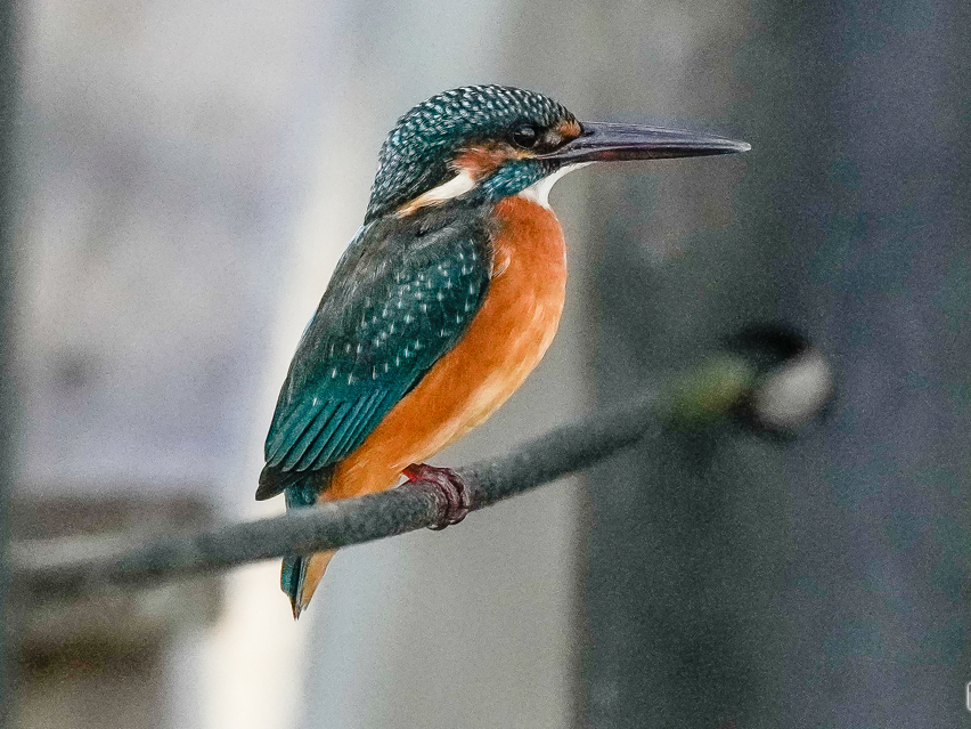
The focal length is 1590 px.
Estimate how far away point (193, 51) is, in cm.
32.4
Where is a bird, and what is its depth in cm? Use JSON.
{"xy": [438, 300], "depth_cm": 33.5}
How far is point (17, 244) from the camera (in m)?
0.320
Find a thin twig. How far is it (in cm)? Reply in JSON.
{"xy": [422, 500], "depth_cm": 32.3}
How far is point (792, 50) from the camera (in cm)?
35.3
